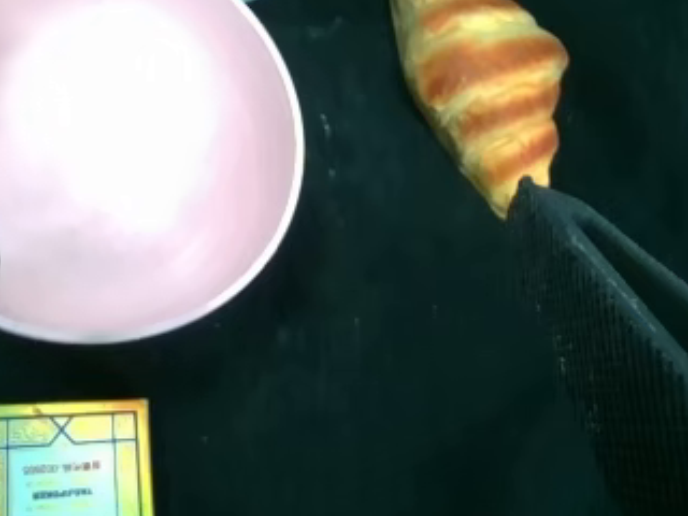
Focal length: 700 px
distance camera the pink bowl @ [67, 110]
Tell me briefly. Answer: About 26.1 centimeters.
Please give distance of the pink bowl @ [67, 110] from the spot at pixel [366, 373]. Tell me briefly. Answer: 16.4 centimeters
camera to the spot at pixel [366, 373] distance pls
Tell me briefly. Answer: Somewhere near 30.2 centimeters.
